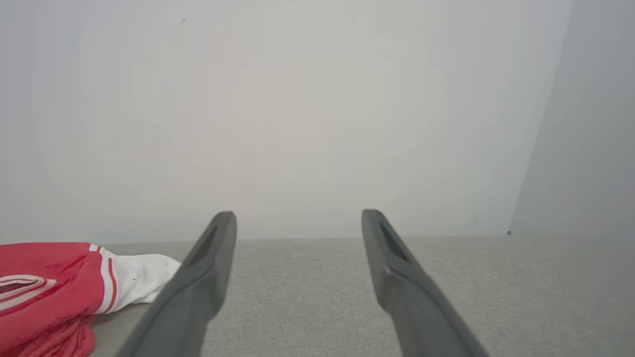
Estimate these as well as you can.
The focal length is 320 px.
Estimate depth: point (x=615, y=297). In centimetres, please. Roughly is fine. 41 cm from the camera.
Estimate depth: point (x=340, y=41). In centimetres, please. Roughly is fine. 61 cm from the camera.
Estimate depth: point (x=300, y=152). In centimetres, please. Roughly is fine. 65 cm from the camera.
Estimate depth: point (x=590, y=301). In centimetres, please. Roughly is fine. 40 cm from the camera.
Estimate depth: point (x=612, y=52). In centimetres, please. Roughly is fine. 62 cm from the camera.
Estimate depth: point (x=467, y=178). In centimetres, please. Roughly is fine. 75 cm from the camera.
